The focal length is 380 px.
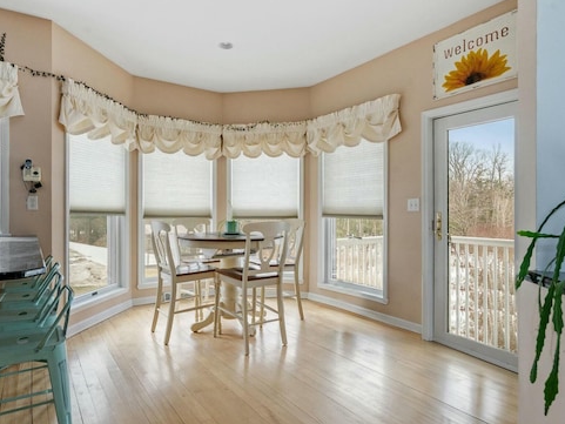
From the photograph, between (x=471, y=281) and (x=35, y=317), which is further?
(x=471, y=281)

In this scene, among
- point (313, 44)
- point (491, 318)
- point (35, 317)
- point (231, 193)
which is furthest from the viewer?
point (231, 193)

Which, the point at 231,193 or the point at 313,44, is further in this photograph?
the point at 231,193

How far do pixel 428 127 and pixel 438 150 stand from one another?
0.23 meters

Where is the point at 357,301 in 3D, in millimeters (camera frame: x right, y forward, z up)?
(794, 4039, -953)

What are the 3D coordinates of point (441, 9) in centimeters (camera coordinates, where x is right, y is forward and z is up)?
(119, 298, 153)

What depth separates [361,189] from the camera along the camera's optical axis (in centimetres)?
404

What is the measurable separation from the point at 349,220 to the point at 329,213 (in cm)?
24

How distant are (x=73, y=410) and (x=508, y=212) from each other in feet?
10.2

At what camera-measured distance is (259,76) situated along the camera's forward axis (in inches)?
169

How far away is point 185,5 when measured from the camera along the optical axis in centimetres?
282

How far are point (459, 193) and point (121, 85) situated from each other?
3.44 m

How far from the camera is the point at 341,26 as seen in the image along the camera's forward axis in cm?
320

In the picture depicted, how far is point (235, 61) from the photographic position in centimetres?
386

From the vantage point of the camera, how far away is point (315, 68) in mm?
4090

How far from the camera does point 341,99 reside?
421cm

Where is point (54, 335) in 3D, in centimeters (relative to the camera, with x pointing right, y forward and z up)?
(-97, 153, -52)

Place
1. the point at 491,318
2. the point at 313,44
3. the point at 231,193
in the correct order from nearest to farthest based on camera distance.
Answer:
the point at 491,318 → the point at 313,44 → the point at 231,193

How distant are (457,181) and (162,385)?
8.82ft

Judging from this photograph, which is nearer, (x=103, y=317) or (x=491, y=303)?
(x=491, y=303)

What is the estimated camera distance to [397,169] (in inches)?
143

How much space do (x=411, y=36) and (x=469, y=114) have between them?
897 mm

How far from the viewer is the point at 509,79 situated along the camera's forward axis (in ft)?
9.14
